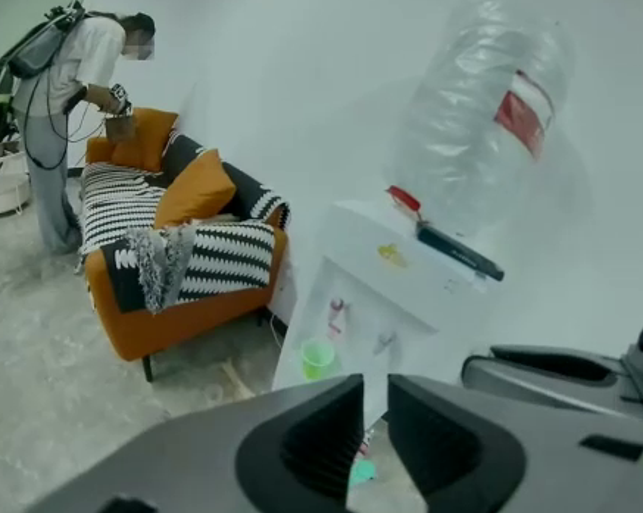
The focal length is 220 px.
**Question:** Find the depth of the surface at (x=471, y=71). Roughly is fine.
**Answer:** 23 centimeters.

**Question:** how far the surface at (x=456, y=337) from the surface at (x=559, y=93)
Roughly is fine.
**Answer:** 47 centimeters.

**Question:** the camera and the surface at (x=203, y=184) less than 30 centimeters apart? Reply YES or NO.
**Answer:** NO.

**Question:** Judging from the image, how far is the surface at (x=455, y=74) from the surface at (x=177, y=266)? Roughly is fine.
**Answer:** 74 centimeters.

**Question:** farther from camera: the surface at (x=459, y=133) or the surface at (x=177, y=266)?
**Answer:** The surface at (x=177, y=266).

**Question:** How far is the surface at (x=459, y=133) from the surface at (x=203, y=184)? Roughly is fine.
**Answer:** 83 centimeters.

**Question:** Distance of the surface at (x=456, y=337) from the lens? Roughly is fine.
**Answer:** 29 centimeters.

